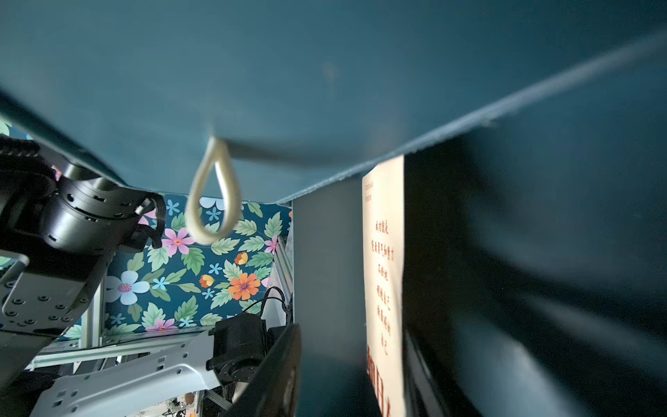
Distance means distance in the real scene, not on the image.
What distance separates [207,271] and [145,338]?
23.4 cm

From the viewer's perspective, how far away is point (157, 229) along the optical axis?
0.785 ft

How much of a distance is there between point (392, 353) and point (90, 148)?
124 mm

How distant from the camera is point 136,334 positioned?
2.155 feet

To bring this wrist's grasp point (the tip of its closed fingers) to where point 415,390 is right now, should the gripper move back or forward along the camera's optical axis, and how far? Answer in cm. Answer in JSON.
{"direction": "back", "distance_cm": 1.8}

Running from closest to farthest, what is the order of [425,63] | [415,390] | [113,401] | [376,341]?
[425,63], [415,390], [376,341], [113,401]

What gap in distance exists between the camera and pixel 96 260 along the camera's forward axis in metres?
0.206

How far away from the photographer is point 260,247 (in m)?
0.731

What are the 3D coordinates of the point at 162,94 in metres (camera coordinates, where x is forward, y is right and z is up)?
(0.044, -0.034, 0.019)

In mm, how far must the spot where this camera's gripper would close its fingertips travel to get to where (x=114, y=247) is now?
240

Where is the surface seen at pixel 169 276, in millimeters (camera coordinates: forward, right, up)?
(647, -474, -184)

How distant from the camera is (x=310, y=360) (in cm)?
16.1

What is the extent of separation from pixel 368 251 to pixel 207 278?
70.3 cm

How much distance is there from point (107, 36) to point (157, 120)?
0.017 m

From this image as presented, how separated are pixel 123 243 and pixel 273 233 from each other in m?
0.518

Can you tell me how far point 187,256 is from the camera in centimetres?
65.1

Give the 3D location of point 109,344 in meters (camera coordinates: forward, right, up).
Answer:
(0.613, -0.607, -0.342)

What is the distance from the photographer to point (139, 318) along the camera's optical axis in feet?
2.127

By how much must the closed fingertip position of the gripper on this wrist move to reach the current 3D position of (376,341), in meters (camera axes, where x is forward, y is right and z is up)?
(0.034, 0.020, -0.019)

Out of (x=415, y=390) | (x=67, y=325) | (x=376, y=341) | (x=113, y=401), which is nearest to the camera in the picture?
(x=415, y=390)

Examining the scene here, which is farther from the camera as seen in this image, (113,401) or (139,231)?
(113,401)

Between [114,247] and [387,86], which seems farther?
[114,247]

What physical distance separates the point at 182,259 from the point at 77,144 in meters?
0.715

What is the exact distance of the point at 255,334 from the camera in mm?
379

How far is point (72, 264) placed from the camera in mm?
194

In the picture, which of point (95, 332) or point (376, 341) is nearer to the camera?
point (376, 341)

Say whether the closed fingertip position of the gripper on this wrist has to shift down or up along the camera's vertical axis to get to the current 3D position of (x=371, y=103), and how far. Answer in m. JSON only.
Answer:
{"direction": "up", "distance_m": 0.069}
